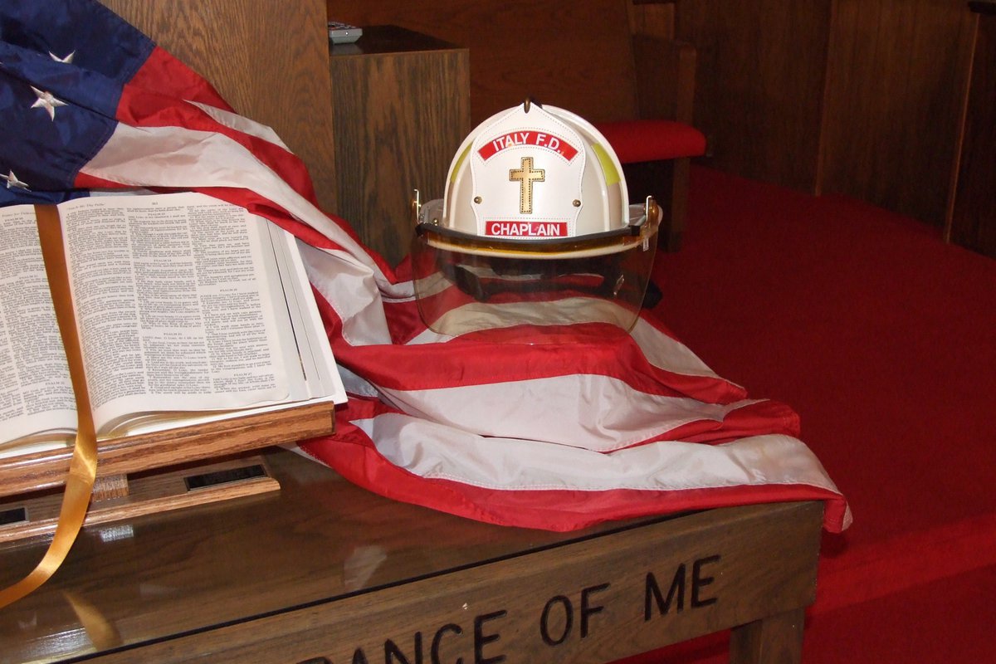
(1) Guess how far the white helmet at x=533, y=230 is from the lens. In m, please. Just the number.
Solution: 1.82
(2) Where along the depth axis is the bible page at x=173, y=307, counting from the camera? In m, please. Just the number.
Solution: 1.66
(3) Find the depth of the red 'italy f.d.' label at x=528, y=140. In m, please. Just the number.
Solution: 1.81
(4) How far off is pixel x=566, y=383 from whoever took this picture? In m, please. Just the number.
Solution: 1.77
